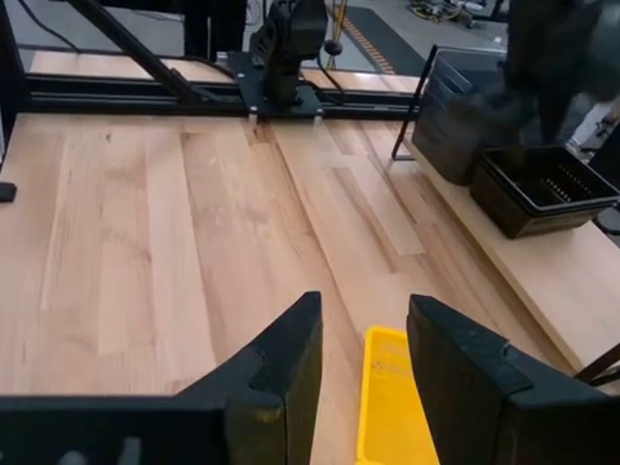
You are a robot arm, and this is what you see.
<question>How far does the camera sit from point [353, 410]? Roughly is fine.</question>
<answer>about 36 centimetres</answer>
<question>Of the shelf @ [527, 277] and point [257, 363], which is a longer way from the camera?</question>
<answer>the shelf @ [527, 277]</answer>
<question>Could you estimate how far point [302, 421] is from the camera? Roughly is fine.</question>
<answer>about 7 centimetres</answer>
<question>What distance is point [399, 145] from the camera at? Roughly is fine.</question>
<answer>about 66 centimetres</answer>
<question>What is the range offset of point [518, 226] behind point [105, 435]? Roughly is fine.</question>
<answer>about 44 centimetres</answer>
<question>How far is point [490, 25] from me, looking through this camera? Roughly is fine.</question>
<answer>about 455 centimetres</answer>
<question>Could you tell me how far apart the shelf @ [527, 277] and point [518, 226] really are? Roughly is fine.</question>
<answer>about 6 centimetres</answer>
